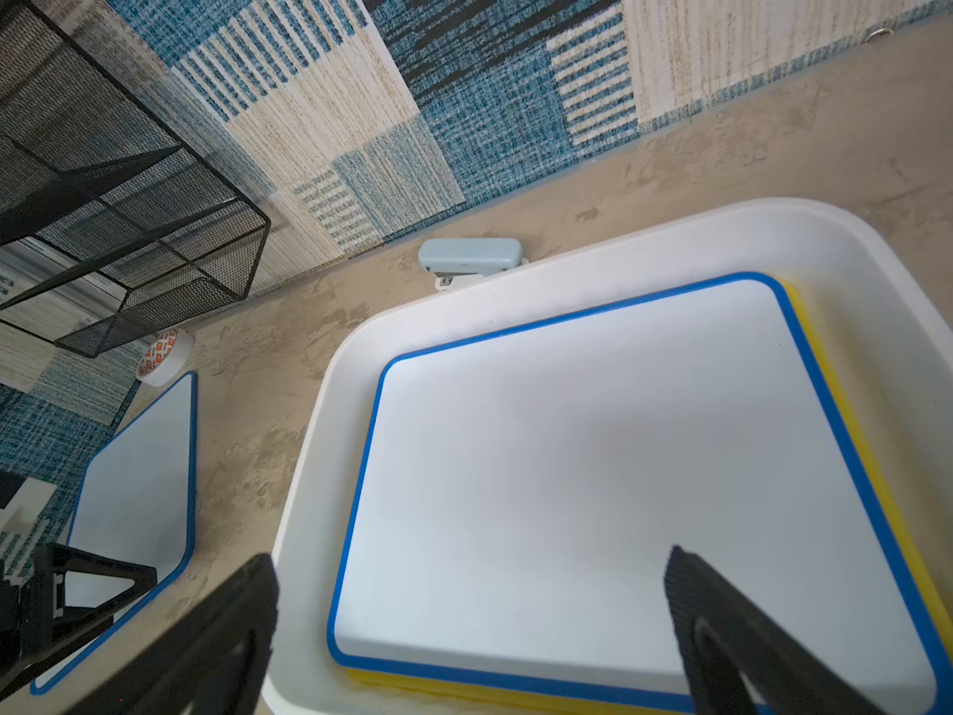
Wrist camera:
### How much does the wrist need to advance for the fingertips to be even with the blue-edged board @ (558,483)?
The blue-edged board @ (558,483) is 13.1 centimeters ahead.

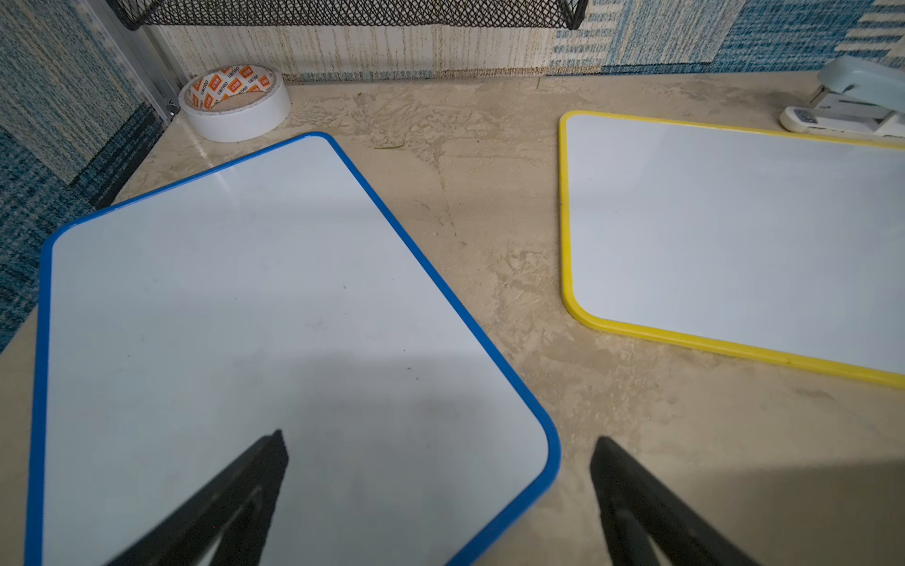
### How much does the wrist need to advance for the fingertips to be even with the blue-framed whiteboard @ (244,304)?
The blue-framed whiteboard @ (244,304) is 9.9 centimeters ahead.

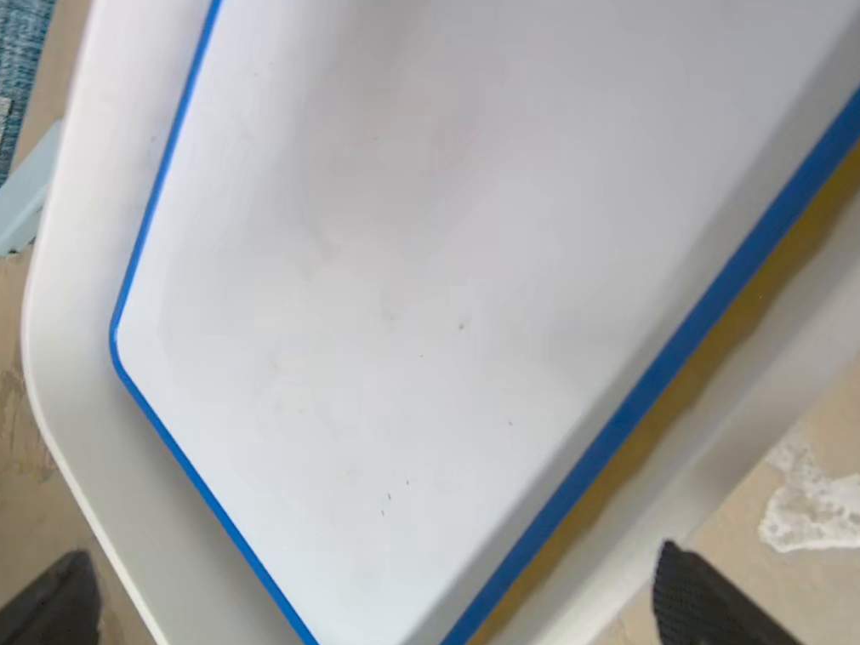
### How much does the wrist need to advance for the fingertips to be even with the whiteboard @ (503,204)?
The whiteboard @ (503,204) is 11.1 centimeters ahead.

